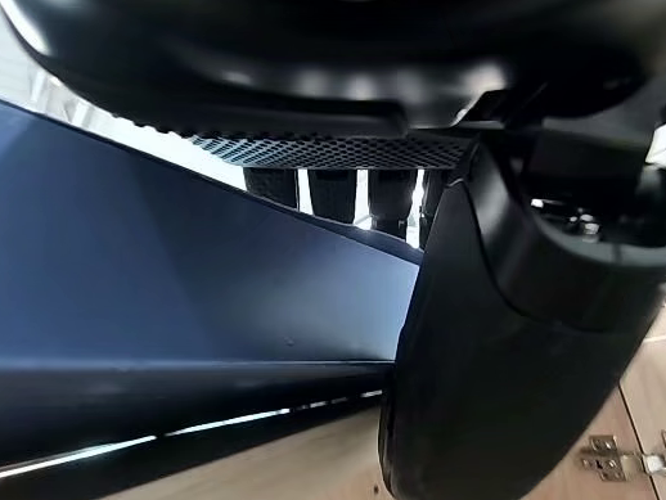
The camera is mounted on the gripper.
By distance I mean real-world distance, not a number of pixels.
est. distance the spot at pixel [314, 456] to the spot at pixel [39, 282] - 67 millimeters.
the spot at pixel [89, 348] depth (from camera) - 55 millimeters.
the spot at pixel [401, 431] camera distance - 80 millimeters.
